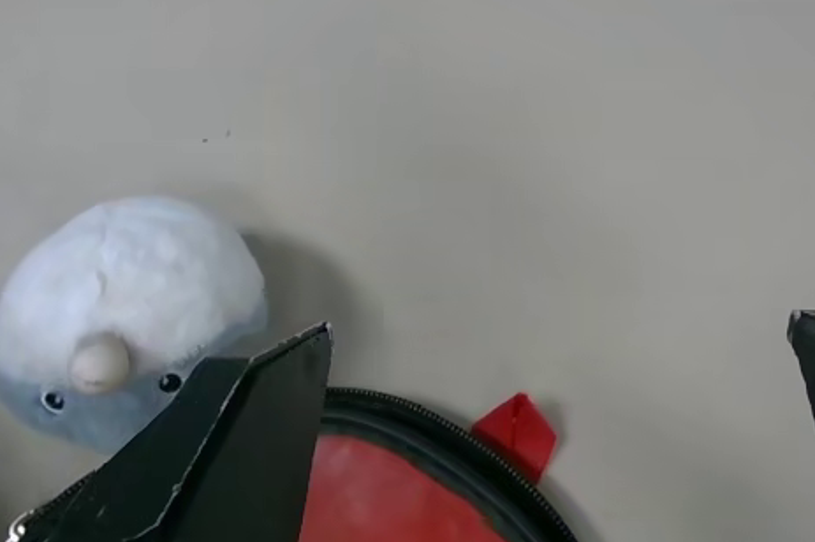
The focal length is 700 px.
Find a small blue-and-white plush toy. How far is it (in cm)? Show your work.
Pixel: (143, 287)
Edge pixels: (8, 405), (225, 224)
Size in the image = sqrt((225 - 8)^2 + (405 - 224)^2) = 283 px
True size ≈ 8.0 cm
Depth = focal length * true size / size in the image = 700 * 8.0 / 283 = 19.8 cm
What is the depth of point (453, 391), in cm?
23.8
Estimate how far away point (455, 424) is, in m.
0.23
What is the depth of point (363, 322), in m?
0.25
